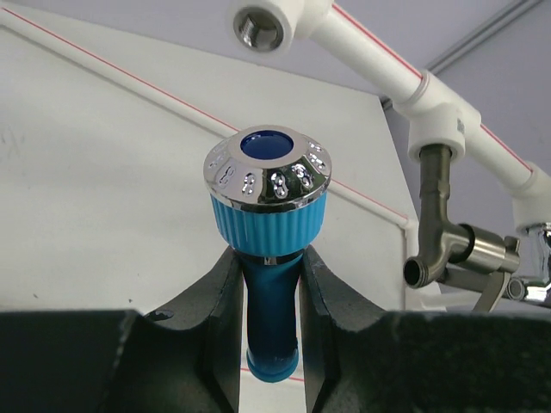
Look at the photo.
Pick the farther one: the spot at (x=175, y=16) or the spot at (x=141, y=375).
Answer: The spot at (x=175, y=16)
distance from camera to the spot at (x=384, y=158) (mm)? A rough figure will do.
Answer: 878 millimetres
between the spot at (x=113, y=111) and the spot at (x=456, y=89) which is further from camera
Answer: The spot at (x=456, y=89)
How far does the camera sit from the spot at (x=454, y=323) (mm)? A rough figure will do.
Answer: 34 millimetres
